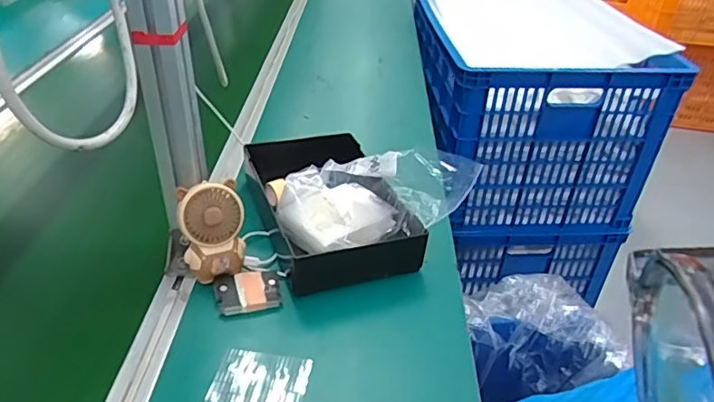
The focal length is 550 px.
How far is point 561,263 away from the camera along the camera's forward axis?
133.2cm

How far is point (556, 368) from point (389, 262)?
338 millimetres

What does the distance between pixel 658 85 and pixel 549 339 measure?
60.9cm

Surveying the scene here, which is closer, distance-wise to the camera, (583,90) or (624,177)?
(583,90)

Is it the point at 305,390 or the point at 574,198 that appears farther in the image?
the point at 574,198

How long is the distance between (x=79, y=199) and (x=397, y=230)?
1.305ft

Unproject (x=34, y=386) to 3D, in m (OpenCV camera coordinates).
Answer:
(-0.381, 0.219, 0.657)

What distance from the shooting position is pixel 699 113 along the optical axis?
8.214 ft

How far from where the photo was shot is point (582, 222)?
127.8 centimetres

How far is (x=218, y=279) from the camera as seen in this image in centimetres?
60.5

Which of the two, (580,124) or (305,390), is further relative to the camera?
(580,124)

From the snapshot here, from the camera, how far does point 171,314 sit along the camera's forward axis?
0.581 m

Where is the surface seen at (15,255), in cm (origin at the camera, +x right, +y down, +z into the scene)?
(-40.9, 6.6, 66.6)

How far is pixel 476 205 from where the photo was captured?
1.247 meters

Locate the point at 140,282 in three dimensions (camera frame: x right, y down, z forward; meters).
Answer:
(-0.283, 0.106, 0.727)

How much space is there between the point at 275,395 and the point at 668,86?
98.4 cm

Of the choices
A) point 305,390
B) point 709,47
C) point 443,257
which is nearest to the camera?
point 305,390

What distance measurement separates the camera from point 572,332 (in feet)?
2.578

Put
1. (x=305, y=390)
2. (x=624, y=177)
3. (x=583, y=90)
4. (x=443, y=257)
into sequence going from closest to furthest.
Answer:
1. (x=305, y=390)
2. (x=443, y=257)
3. (x=583, y=90)
4. (x=624, y=177)

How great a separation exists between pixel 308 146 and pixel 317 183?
0.153 meters

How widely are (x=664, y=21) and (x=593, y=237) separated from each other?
1542mm

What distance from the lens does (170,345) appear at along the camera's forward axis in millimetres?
549

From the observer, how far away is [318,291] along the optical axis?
2.029ft
